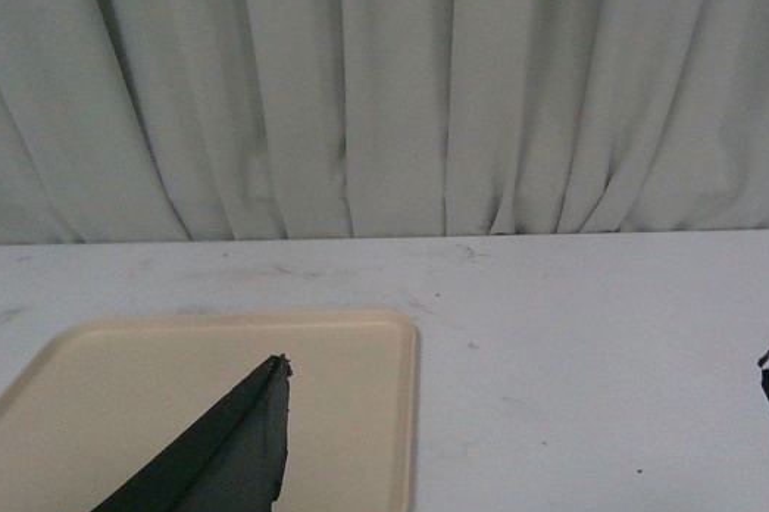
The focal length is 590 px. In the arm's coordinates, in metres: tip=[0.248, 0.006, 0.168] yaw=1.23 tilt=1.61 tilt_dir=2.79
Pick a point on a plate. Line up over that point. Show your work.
Plate: pixel (131, 381)
Going straight down, the gripper lands: below the picture
Offset right in the picture ≈ -0.265 m
Offset up in the picture ≈ 0.267 m
Picture right, in the arm's axes = (cos(yaw), sin(yaw)) = (cos(1.23), sin(1.23)) = (0.334, 0.942)
Picture up, in the arm's axes = (-sin(yaw), cos(yaw)) = (-0.942, 0.334)
Move = offset right * picture right + offset up * picture up = -0.265 * (0.334, 0.942) + 0.267 * (-0.942, 0.334) = (-0.340, -0.160) m
New position = tip + move = (0.248, 0.006) + (-0.340, -0.160) = (-0.092, -0.154) m
Length of the move = sqrt((-0.340)^2 + (-0.160)^2) = 0.376 m
Lined up before the move (within 0.02 m)? 0.376 >= 0.02, so no
